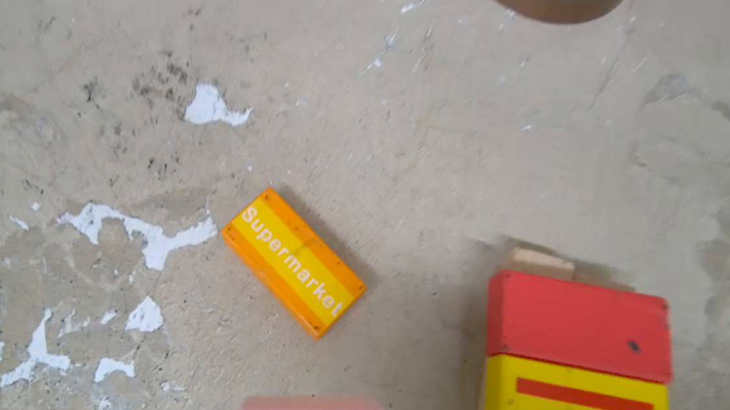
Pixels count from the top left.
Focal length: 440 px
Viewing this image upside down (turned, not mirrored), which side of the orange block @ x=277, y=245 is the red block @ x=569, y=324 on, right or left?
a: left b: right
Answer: a: left
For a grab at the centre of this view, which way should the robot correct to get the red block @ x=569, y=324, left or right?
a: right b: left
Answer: a: right
